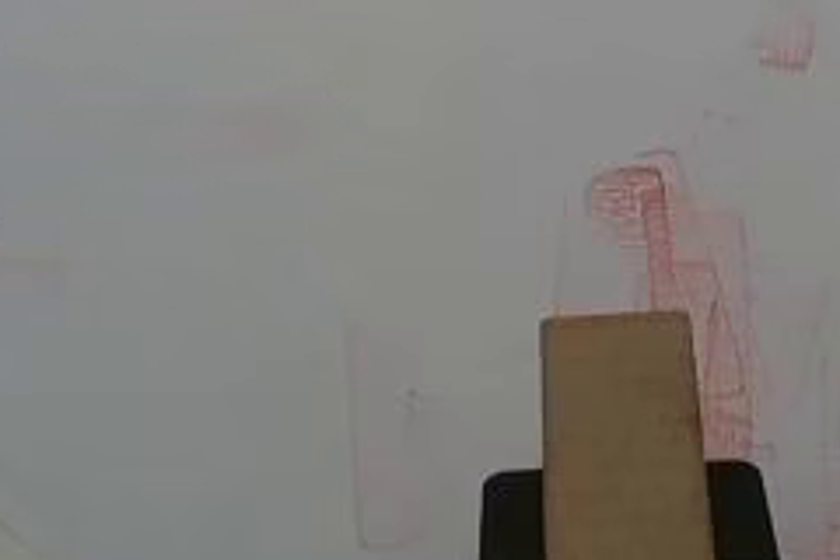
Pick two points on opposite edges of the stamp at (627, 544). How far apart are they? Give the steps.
Real size ~ 1.8 cm
Edges: (544, 549), (715, 540)
Size in pixels = sqrt((715 - 544)**2 + (549 - 540)**2) = 171 px
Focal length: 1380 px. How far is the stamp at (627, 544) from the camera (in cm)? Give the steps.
Depth = focal length * real size / size in pixels = 1380 * 1.8 / 171 = 14.5 cm
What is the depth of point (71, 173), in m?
0.209
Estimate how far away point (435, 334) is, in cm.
19.7
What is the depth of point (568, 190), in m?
0.208
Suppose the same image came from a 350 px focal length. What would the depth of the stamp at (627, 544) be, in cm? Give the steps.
Depth = focal length * real size / size in pixels = 350 * 1.8 / 171 = 3.7 cm
